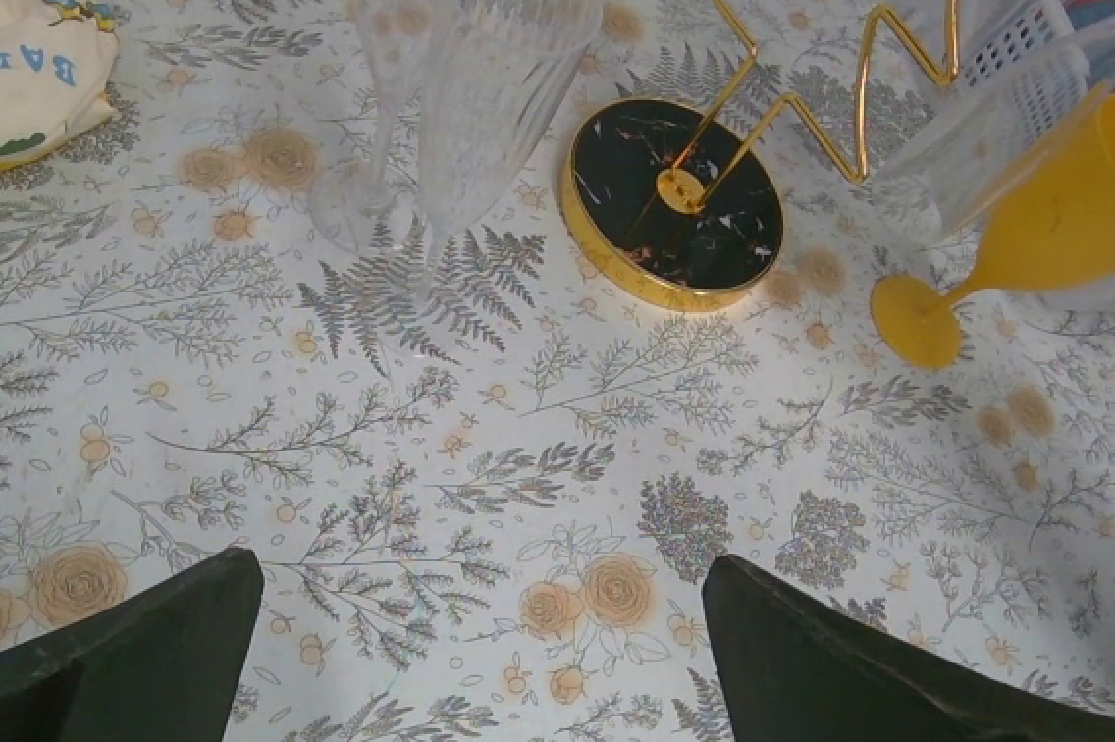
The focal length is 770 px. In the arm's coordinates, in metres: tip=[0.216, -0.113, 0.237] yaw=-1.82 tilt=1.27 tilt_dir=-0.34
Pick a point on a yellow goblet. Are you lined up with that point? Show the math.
Yellow goblet: pixel (1047, 240)
Going straight down, the gripper lands at: (352, 687)
Error right in the image ≈ 0.351 m
Error up in the image ≈ 0.233 m
Image right, in the arm's axes = (cos(yaw), sin(yaw)) = (cos(-1.82), sin(-1.82)) = (-0.247, -0.969)
Image up, in the arm's axes = (-sin(yaw), cos(yaw)) = (0.969, -0.247)
Move = error right × image right + error up × image up = 0.351 × (-0.247, -0.969) + 0.233 × (0.969, -0.247) = (0.139, -0.398) m
Goal = tip + move = (0.216, -0.113) + (0.139, -0.398) = (0.355, -0.511) m
Length of the move = √(0.139² + (-0.398)²) = 0.422 m
Lined up (within 0.02 m)? 0.422 ≥ 0.02, so no
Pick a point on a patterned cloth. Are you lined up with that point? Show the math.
Patterned cloth: pixel (479, 737)
Going straight down, the gripper lands at: (352, 687)
Error right in the image ≈ 0.061 m
Error up in the image ≈ -0.022 m
Image right, in the arm's axes = (cos(yaw), sin(yaw)) = (cos(-1.82), sin(-1.82)) = (-0.247, -0.969)
Image up, in the arm's axes = (-sin(yaw), cos(yaw)) = (0.969, -0.247)
Move = error right × image right + error up × image up = 0.061 × (-0.247, -0.969) + (-0.022) × (0.969, -0.247) = (-0.036, -0.054) m
Goal = tip + move = (0.216, -0.113) + (-0.036, -0.054) = (0.180, -0.167) m
Length of the move = √((-0.036)² + (-0.054)²) = 0.065 m
Lined up (within 0.02 m)? 0.065 ≥ 0.02, so no
